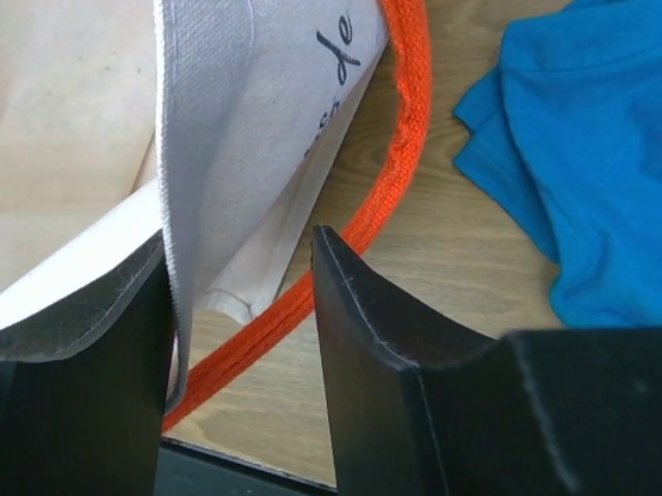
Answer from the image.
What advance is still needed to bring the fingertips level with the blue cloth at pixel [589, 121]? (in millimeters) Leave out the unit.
89
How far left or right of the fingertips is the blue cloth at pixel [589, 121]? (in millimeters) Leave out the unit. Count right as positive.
149
